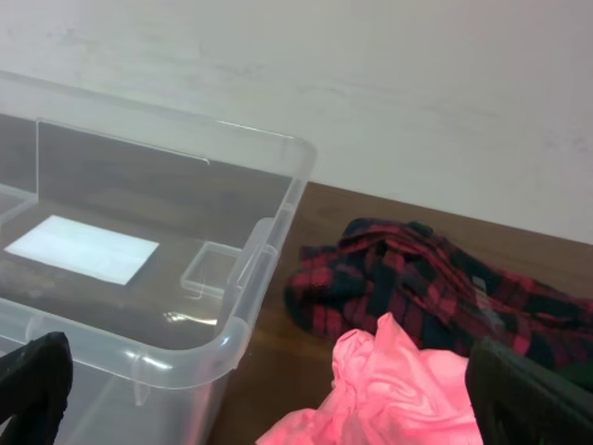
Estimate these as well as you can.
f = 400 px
distance left right from fingers to the plaid cloth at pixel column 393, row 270? A rough figure will do. Tell me briefly.
Something like 10 cm to the right.
Along the approach direction, how far must the gripper still advance to reach the plaid cloth? A rough figure will do. Tell me briefly.
The plaid cloth is 22 cm ahead.
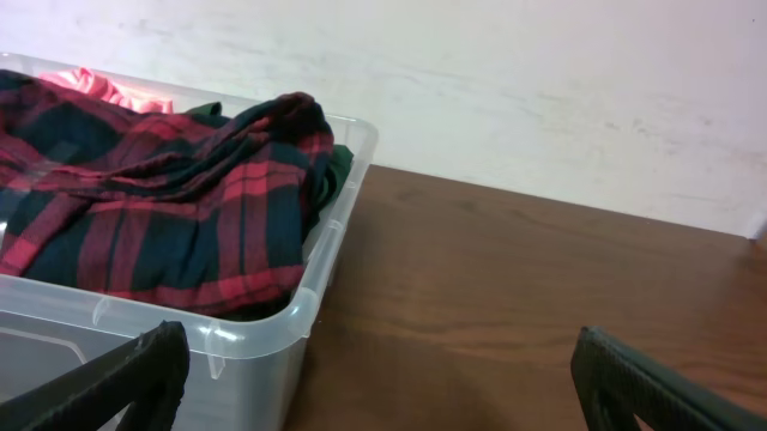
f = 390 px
distance left right from fingers to the plaid cloth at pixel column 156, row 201? A rough figure will do. Tell me briefly.
Something like 13 cm to the left.
Along the approach direction, how far must the gripper still advance to reach the plaid cloth? A rough figure will do. Tell me briefly.
The plaid cloth is 14 cm ahead.
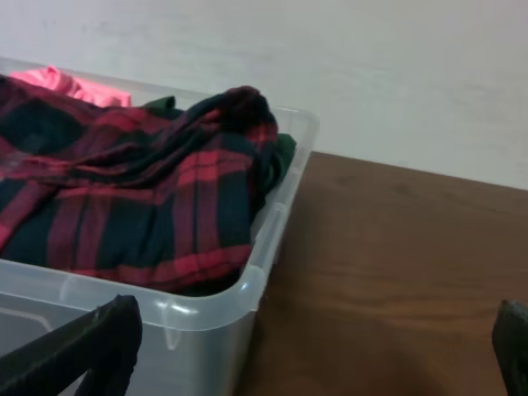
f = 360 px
distance left right from fingers to the plaid cloth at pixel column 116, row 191? A rough figure will do. Tell me briefly.
Something like 13 cm to the left.
Along the approach direction, how far must the gripper still advance to reach the plaid cloth? A rough figure will do. Tell me briefly.
The plaid cloth is 14 cm ahead.
